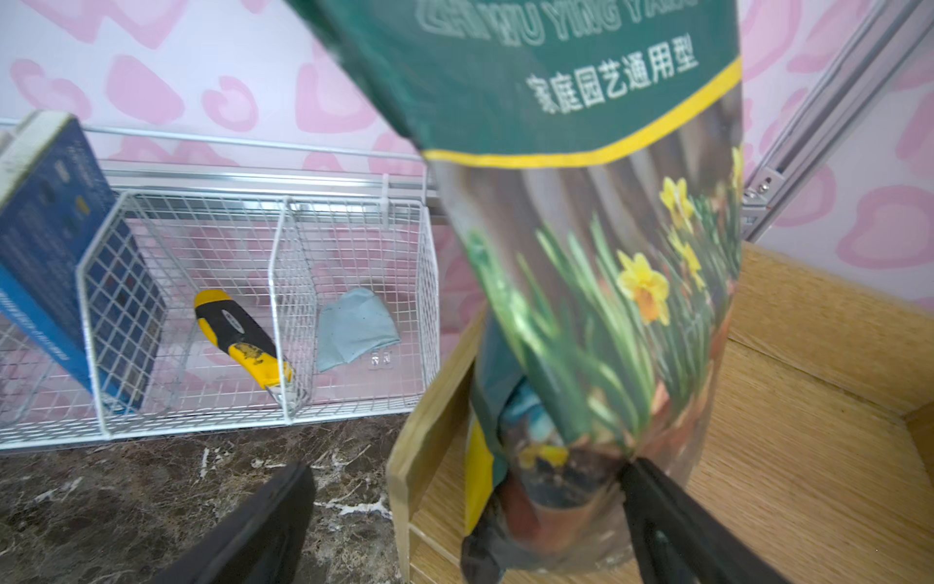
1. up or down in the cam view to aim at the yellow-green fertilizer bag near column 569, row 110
up
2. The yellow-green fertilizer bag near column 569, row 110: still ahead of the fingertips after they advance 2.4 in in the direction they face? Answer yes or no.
no
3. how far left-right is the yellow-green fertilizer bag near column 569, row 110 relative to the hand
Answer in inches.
right 1.1 in
